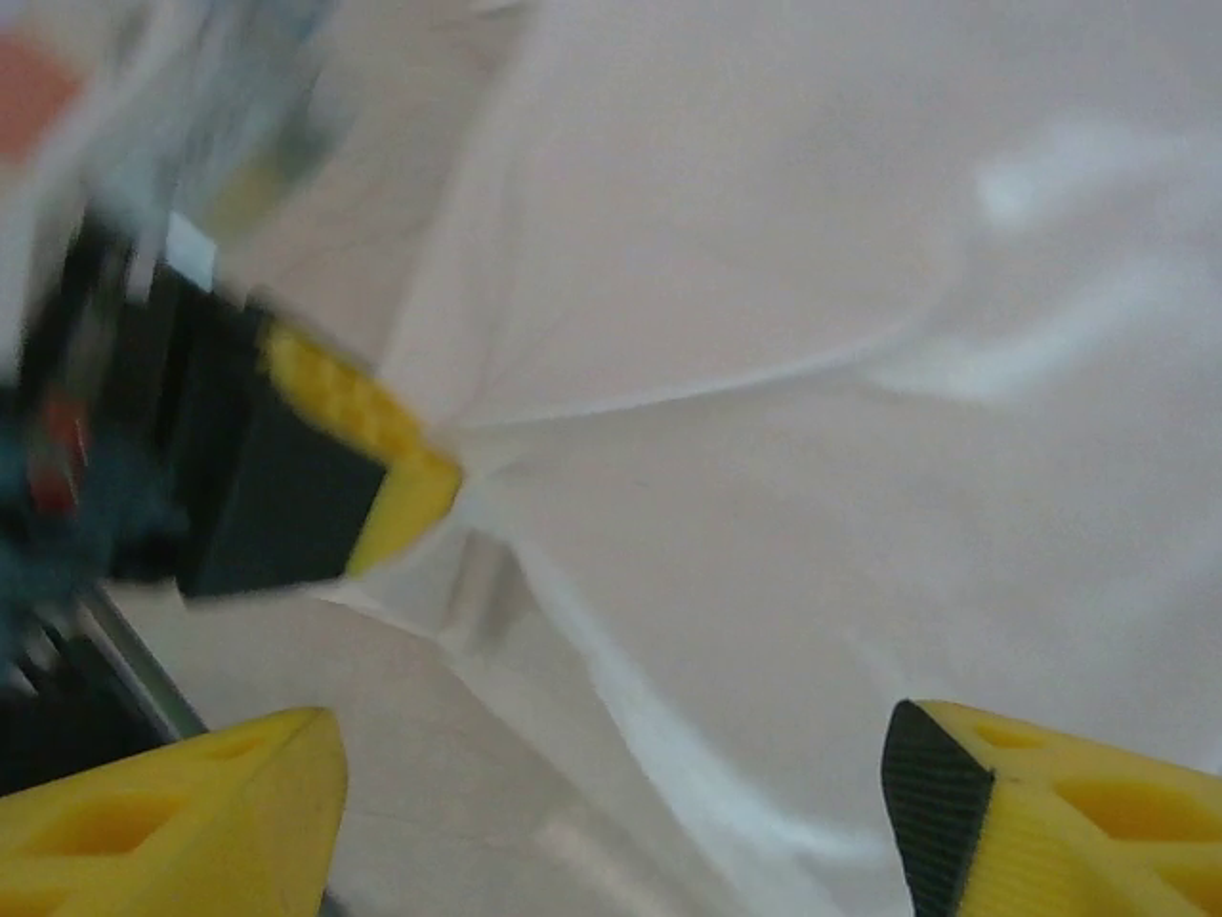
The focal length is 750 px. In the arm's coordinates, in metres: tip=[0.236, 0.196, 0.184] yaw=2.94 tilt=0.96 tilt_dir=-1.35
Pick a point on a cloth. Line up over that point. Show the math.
Cloth: pixel (821, 383)
Where the gripper would land: (901, 754)
Offset right in the image: about -0.009 m
Offset up in the image: about 0.134 m
Image right, in the arm's axes = (cos(yaw), sin(yaw)) = (cos(2.94), sin(2.94)) = (-0.980, 0.200)
Image up, in the arm's axes = (-sin(yaw), cos(yaw)) = (-0.200, -0.980)
Move = offset right * image right + offset up * image up = -0.009 * (-0.980, 0.200) + 0.134 * (-0.200, -0.980) = (-0.018, -0.133) m
Target = tip + move = (0.236, 0.196) + (-0.018, -0.133) = (0.218, 0.063) m
Distance to move = sqrt((-0.018)^2 + (-0.133)^2) = 0.134 m
Lined up before the move (within 0.02 m)? 0.134 >= 0.02, so no
